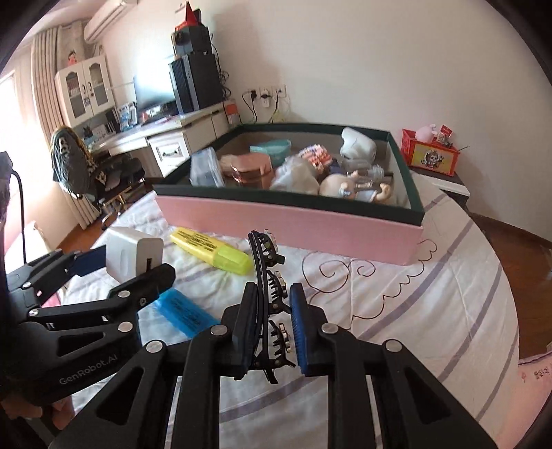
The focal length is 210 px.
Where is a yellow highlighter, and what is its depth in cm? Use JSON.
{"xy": [213, 251], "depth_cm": 19.0}
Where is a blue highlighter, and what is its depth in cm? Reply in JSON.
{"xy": [183, 314], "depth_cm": 14.5}
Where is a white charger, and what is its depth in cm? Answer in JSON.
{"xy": [133, 251], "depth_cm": 11.0}
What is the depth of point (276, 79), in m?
1.038
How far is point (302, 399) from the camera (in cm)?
10.3
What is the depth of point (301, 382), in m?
0.112
